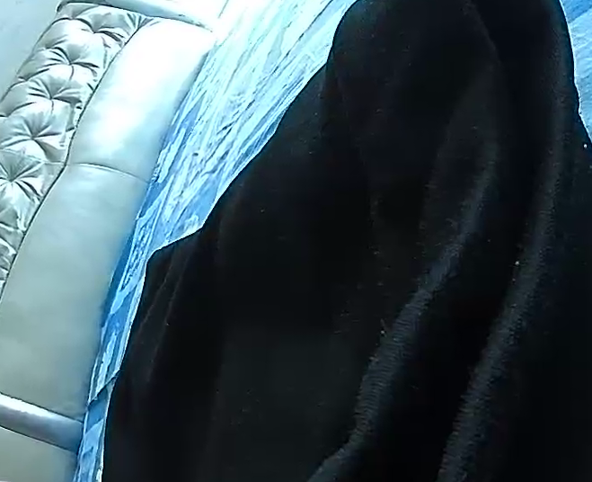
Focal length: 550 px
depth of the point at <87, 38>
Give it in centimetres. -> That's 155.5 centimeters.
How far away from the viewer does the point at <181, 200> sit, in centimetres? -> It's roughly 79.9 centimeters from the lens.
Which one is more in the foreground, the point at <176, 206> or the point at <540, 475>? -> The point at <540, 475>, by the look of it.
Please estimate how far the point at <87, 38> lies from the point at <14, 175>. Give it in centimetres. -> Just about 51.0 centimeters.
